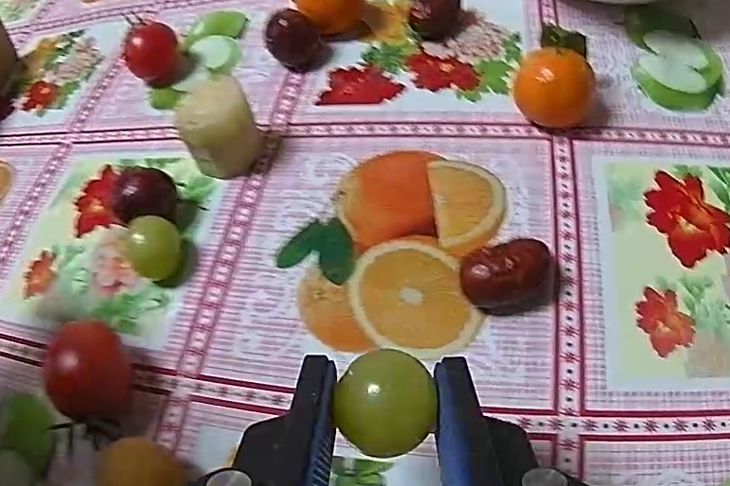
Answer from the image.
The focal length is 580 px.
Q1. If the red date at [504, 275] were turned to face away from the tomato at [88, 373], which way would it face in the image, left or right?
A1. right

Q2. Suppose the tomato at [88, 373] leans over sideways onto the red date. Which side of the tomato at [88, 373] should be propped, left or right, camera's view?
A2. right

